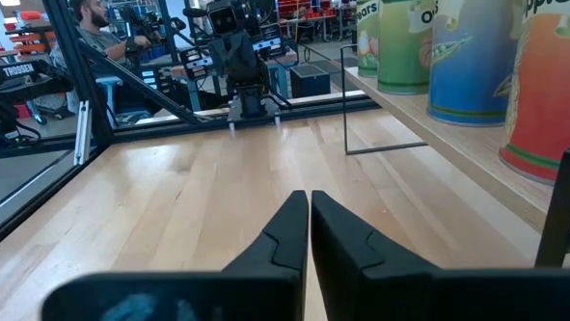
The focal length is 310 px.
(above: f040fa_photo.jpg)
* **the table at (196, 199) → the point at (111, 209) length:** 129 millimetres.
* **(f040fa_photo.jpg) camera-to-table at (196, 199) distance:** 465 millimetres.
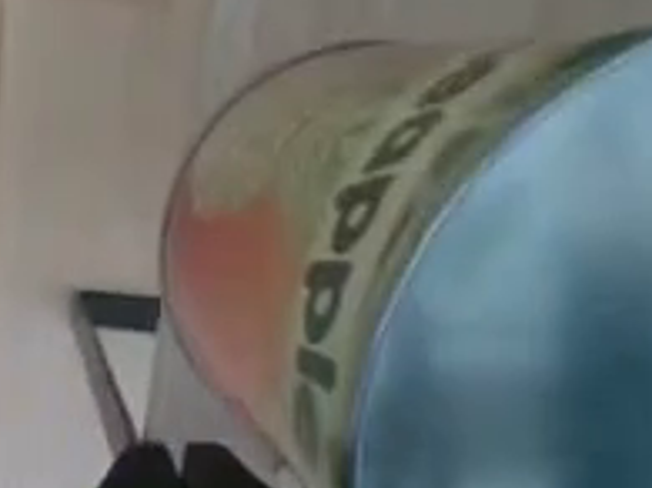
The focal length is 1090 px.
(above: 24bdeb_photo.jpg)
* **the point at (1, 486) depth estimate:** 323 millimetres.
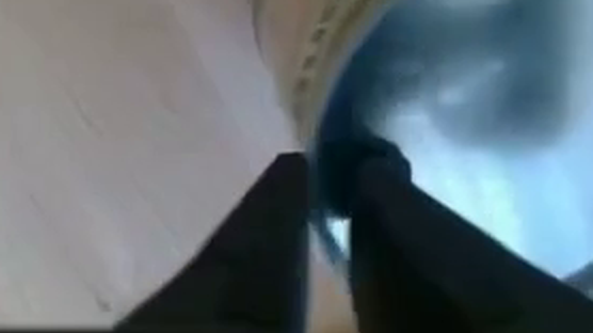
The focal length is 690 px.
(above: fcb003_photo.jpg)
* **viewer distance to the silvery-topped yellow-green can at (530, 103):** 110 millimetres.
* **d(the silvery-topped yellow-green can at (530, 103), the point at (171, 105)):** 111 millimetres.
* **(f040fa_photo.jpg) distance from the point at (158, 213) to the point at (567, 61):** 445 millimetres.
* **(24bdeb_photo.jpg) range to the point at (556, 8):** 190 millimetres.
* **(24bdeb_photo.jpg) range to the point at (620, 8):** 193 millimetres.
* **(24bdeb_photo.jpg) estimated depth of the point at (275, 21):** 176 millimetres.
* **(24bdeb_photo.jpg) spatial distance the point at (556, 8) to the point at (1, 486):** 220 millimetres.
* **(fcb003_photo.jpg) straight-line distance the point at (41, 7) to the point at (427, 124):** 117 millimetres.
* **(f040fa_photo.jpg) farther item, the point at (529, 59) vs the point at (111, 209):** The point at (111, 209).
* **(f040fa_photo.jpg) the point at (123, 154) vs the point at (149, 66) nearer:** The point at (123, 154).
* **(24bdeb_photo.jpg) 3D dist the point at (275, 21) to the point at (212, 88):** 14 millimetres.
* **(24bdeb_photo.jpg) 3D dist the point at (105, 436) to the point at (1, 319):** 50 millimetres.
